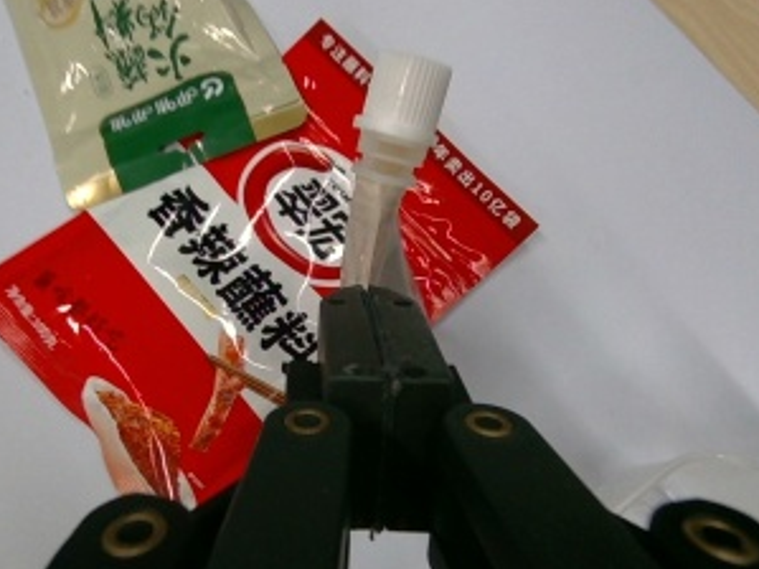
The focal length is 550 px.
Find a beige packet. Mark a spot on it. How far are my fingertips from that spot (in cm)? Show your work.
Where the fingertips would meet: pixel (353, 321), depth ≈ 11.2 cm
Beige packet: pixel (166, 90), depth ≈ 29.3 cm
Ahead = object depth - fingertip depth = 29.3 - 11.2 = 18.1 cm
Right of the fingertips ≈ -8.5 cm
Down from the fingertips ≈ -11.2 cm
Distance = sqrt(ahead^2 + right^2 + down^2) = sqrt(18.1^2 + (-8.5)^2 + (-11.2)^2) = 22.9 cm
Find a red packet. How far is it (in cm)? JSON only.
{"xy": [184, 275], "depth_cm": 25.6}
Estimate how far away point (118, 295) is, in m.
0.248
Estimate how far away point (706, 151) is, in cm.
28.9
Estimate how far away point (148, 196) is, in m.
0.273
